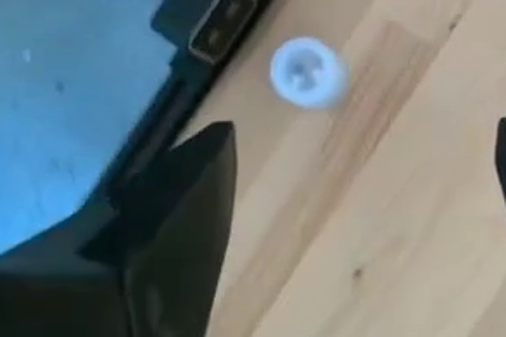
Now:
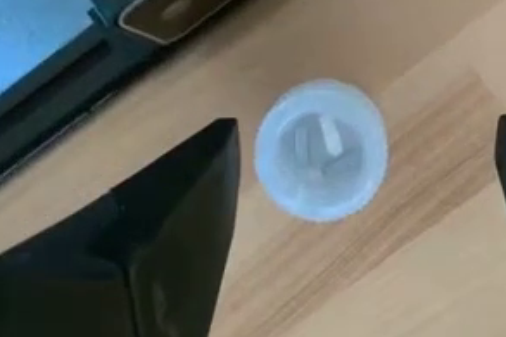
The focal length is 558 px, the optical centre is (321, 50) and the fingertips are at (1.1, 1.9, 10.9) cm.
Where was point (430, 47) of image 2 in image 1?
[360, 17]
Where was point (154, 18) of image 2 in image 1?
[206, 43]
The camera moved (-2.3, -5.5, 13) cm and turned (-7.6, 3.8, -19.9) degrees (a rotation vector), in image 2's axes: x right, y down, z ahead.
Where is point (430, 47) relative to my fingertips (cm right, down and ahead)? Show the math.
Same point in image 1: (360, 17)
Lens distortion: small
Without the rotation = (360, 17) rotated by (7.6, -3.8, 19.9) degrees = (346, -47)
Disparity in y = -47 − 47 = -94 px
Pixels from centre = -47 − 50 = -97 px
Depth = (focal length × move down − pixels from centre × move ahead) ÷ disparity = (558 × (-5.5) − (-97) × 13) ÷ (-94) = (-3069 − (-1261)) ÷ (-94) = -1808 ÷ (-94) = 19.2 cm
Right of the camera = (x − centre x) × depth ÷ focal length = (430 − 321) × 19.2 ÷ 558 = 3.8 cm
Down from the camera = (y − centre y) × depth ÷ focal length = (47 − 50) × 19.2 ÷ 558 = -0.1 cm
Offset = (right, down, depth) − fingertips = (3.8, -0.1, 19.2) − (1.1, 1.9, 10.9) = (2.7, -2.0, 8.3) cm
Between the fingers? no
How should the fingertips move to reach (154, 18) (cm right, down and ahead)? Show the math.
Same point in image 1: (206, 43)
Lens distortion: small
Without the rotation = (206, 43) rotated by (7.6, -3.8, 19.9) degrees = (188, -78)
Disparity in y = -78 − 18 = -96 px
Pixels from centre = -78 − 50 = -128 px
Depth = (focal length × move down − pixels from centre × move ahead) ÷ disparity = (558 × (-5.5) − (-128) × 13) ÷ (-96) = (-3069 − (-1664)) ÷ (-96) = -1405 ÷ (-96) = 14.6 cm
Right of the camera = (x − centre x) × depth ÷ focal length = (154 − 321) × 14.6 ÷ 558 = -4.4 cm
Down from the camera = (y − centre y) × depth ÷ focal length = (18 − 50) × 14.6 ÷ 558 = -0.8 cm
Offset = (right, down, depth) − fingertips = (-4.4, -0.8, 14.6) − (1.1, 1.9, 10.9) = (-5.5, -2.7, 3.7) cm
Between the fingers? no
